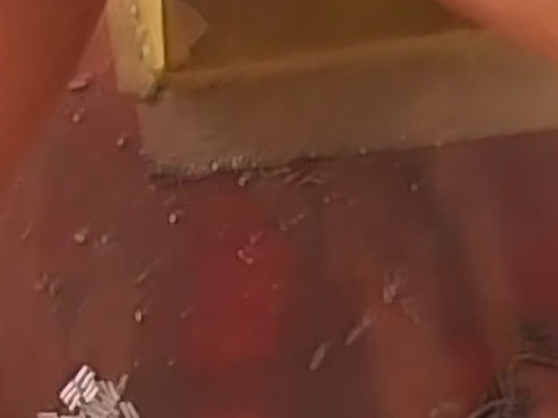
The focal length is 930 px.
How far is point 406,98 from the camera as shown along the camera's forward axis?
0.298m

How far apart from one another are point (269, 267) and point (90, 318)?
0.056 metres

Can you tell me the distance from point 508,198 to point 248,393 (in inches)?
3.93

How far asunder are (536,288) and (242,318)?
8.9 centimetres

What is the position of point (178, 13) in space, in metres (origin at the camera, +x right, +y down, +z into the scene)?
(-0.028, -0.054, 0.257)

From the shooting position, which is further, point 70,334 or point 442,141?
point 442,141

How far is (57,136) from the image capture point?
0.276 meters

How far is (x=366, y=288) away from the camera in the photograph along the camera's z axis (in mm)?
287

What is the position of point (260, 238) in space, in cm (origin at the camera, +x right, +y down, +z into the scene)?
(-0.6, 0.9, 28.4)

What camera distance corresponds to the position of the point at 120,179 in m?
0.278

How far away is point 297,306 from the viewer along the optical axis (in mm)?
282

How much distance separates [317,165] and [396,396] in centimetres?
7.3

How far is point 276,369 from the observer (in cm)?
27.7

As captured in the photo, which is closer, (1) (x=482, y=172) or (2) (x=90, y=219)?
(2) (x=90, y=219)

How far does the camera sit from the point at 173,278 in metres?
0.276

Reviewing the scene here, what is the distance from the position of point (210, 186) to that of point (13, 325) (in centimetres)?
7.3

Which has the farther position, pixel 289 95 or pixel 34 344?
pixel 289 95

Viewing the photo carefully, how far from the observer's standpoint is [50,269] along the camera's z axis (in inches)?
10.53

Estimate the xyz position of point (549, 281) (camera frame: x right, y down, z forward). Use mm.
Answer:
(80, 22, 297)

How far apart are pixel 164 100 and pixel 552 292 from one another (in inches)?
5.13

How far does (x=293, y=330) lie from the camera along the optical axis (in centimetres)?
28.0
